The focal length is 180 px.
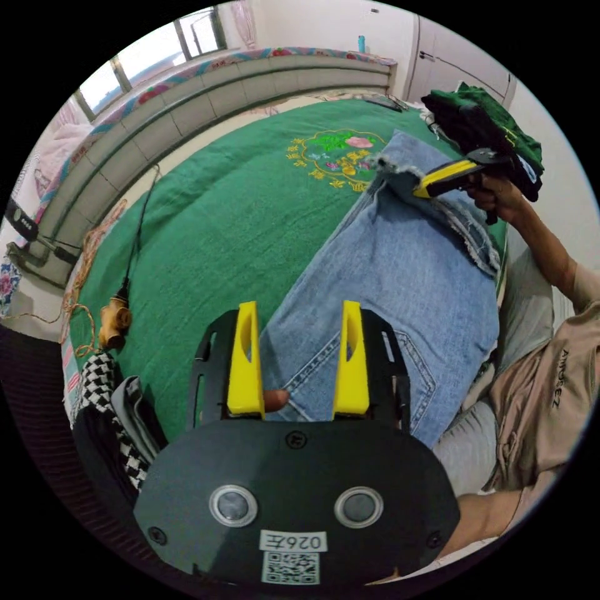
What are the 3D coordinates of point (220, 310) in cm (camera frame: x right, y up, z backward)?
(-13.7, -0.8, -27.7)

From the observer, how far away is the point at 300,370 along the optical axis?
23.3 centimetres

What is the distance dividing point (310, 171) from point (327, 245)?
23.2 centimetres

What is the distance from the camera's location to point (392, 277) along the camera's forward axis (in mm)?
264

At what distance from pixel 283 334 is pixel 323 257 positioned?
13.9 centimetres

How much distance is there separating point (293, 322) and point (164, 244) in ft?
1.23

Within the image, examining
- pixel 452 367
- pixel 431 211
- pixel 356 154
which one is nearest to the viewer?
pixel 452 367

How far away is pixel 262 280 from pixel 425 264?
0.947 ft

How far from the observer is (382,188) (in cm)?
31.2

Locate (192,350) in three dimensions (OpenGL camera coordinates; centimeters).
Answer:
(-19.0, -7.8, -26.4)

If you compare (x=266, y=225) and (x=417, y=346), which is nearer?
(x=417, y=346)

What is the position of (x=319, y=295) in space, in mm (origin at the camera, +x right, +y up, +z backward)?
(25, 15, -263)

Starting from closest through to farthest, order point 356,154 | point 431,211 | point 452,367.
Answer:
point 452,367 < point 431,211 < point 356,154

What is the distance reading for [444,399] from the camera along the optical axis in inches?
7.37

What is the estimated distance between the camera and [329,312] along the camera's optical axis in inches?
10.04

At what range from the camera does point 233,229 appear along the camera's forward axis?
0.32 metres

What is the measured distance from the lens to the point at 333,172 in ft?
1.15

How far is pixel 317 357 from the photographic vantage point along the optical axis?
238 millimetres

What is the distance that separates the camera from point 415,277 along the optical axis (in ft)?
0.86

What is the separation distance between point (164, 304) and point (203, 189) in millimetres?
320

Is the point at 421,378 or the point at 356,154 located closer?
the point at 421,378

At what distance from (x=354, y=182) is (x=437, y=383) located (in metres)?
0.43

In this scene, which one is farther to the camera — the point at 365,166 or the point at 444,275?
the point at 365,166
